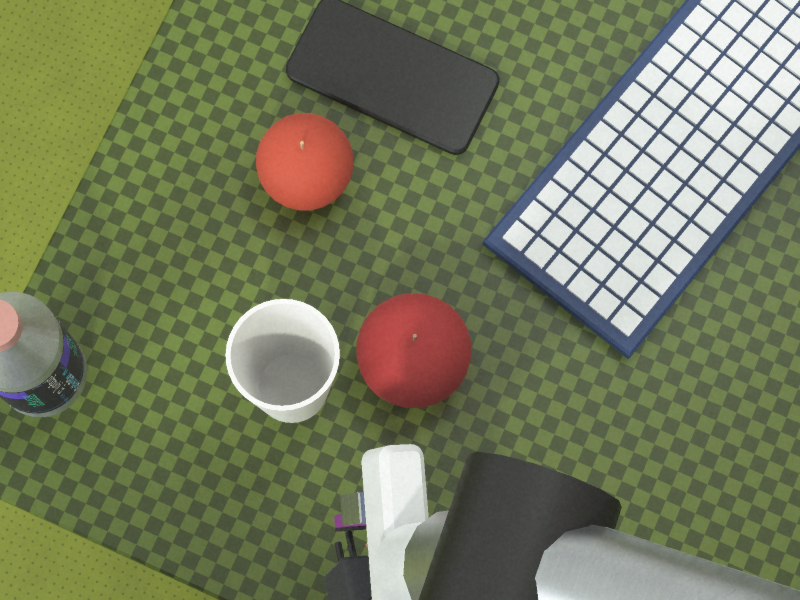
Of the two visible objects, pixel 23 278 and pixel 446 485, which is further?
pixel 23 278

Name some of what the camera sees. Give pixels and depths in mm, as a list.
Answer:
- plug (349, 574): 1070 mm
- phone (393, 75): 1263 mm

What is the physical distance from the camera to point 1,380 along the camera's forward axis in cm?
110.3

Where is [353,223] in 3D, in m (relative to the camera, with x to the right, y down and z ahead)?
(-0.033, -0.054, 1.246)

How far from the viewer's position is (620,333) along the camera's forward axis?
121.4cm

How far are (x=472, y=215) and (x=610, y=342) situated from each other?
0.13 metres

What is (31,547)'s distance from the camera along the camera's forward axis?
78.72 inches

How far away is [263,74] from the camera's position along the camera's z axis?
1.27m

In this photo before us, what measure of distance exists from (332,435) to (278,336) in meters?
0.08

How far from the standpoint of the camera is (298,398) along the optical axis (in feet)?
3.98

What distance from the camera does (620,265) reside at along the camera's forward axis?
122.5 cm

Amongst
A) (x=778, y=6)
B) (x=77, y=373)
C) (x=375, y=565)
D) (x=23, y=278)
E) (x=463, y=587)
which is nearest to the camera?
(x=463, y=587)

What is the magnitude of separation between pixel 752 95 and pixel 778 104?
0.02 m

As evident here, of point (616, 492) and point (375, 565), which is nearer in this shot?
point (375, 565)

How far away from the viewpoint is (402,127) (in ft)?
4.12

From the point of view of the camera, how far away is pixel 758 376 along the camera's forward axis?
1.22 meters

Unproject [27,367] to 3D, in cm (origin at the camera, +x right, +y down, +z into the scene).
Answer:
(-23.3, 4.2, 110.0)

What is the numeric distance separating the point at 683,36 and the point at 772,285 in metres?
0.19
